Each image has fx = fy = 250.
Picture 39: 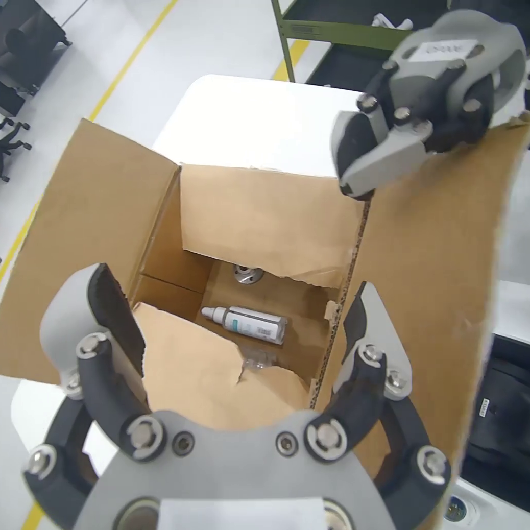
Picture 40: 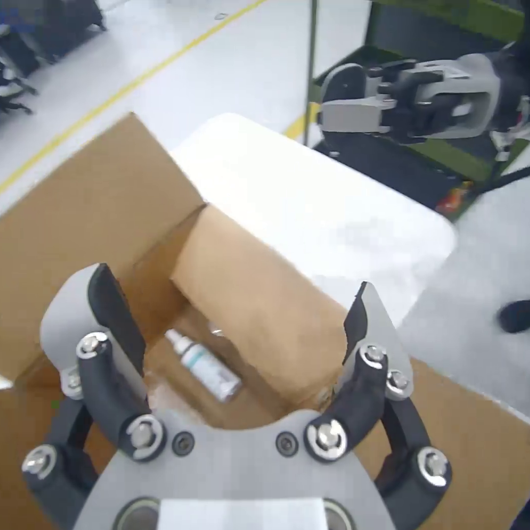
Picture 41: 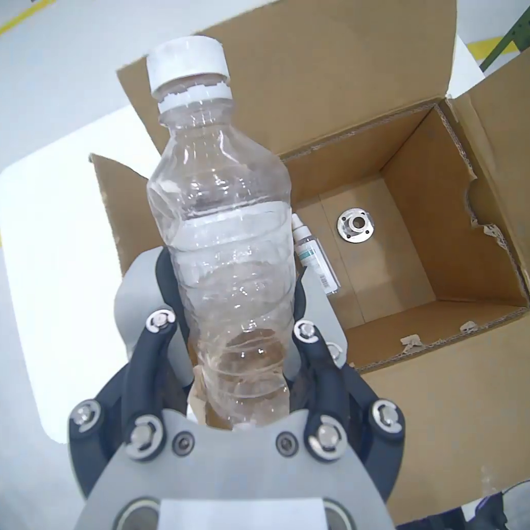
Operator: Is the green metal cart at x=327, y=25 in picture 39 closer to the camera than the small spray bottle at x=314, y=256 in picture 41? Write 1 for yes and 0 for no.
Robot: 0
